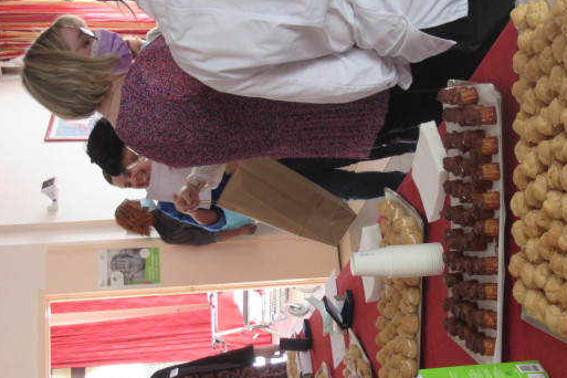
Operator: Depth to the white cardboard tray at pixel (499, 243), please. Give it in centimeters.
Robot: It's roughly 168.5 cm from the lens.
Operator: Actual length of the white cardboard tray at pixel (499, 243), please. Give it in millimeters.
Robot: 475 mm or so.
